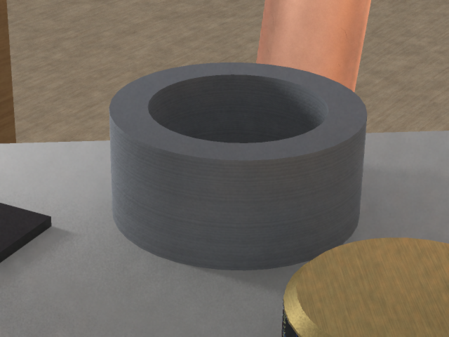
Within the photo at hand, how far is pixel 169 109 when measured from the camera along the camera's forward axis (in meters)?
0.505

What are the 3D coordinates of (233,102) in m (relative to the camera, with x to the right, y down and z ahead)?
(0.004, -0.030, 0.519)

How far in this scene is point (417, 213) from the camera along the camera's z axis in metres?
0.497

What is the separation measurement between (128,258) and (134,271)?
0.011 m

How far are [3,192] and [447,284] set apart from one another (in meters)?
0.221

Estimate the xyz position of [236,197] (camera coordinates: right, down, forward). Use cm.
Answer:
(0.4, 1.1, 43.7)

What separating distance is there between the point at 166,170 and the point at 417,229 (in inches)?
4.57

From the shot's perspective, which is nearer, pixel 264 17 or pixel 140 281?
pixel 140 281

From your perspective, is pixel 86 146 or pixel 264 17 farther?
pixel 264 17

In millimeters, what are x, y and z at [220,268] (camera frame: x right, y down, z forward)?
(-2, 40, 451)

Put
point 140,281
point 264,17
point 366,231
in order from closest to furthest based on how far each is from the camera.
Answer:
point 140,281, point 366,231, point 264,17

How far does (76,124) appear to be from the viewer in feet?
11.868

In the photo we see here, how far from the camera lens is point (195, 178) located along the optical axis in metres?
0.436

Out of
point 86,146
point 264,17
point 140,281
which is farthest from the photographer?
point 264,17

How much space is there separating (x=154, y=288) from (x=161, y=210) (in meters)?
0.032

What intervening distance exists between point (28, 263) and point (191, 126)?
0.107 meters

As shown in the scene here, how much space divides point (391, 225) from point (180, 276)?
0.326ft

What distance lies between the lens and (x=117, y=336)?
407 mm

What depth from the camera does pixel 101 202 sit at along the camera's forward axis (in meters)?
0.502

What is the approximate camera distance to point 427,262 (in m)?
0.388

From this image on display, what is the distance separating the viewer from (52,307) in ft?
1.390

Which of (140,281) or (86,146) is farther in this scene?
(86,146)

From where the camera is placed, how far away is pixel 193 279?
44.4 cm
